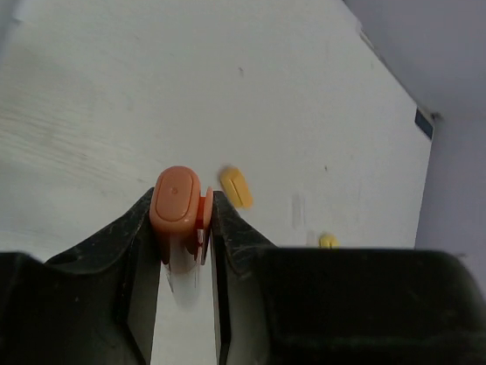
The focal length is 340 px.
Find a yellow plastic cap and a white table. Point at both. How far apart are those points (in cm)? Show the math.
Yellow plastic cap: pixel (234, 187), depth ~ 35.2 cm
White table: pixel (189, 59), depth ~ 32.8 cm
Difference across the image ~ 13.3 cm
Depth difference = 35.2 - 32.8 = 2.4 cm
Distance = sqrt(difference across the image**2 + depth difference**2) = sqrt(13.3**2 + 2.4**2) = 13.5 cm
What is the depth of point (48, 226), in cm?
25.6
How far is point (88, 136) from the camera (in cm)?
27.1
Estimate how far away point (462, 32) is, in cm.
54.8
